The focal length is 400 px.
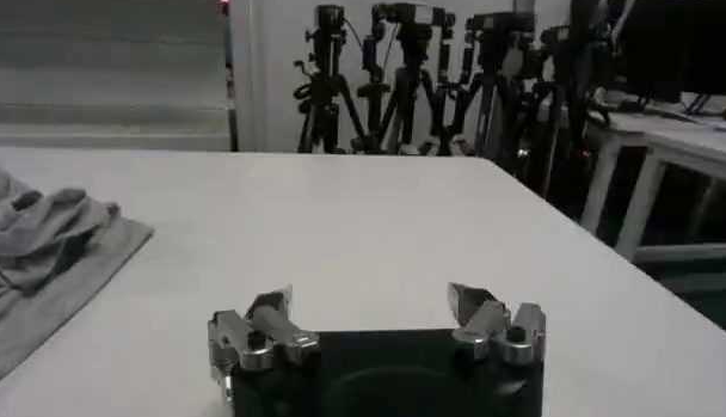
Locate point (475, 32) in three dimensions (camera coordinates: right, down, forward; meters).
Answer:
(0.381, -0.591, 1.332)

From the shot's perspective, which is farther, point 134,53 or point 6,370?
point 134,53

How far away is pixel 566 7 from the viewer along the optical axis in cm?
167.3

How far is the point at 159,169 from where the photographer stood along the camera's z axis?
1.915 ft

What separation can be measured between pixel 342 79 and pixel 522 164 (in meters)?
0.591

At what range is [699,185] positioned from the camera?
1.844 meters

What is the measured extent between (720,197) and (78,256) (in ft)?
7.935

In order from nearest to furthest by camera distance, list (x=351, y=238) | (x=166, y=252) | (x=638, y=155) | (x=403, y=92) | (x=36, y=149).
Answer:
(x=166, y=252) < (x=351, y=238) < (x=36, y=149) < (x=403, y=92) < (x=638, y=155)

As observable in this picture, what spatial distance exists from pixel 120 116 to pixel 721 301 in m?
2.134

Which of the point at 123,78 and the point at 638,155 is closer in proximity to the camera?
the point at 123,78

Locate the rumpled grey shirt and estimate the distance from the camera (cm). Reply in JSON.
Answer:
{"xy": [37, 255], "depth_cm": 30.8}

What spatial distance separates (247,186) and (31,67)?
1164mm

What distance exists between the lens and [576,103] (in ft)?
3.923

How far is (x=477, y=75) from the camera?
1.291m

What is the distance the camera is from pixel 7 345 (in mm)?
245

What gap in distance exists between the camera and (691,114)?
1.497 meters

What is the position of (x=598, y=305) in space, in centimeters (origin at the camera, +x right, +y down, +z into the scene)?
(19.5, 8.0, 32.3)

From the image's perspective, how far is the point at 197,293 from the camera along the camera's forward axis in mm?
312
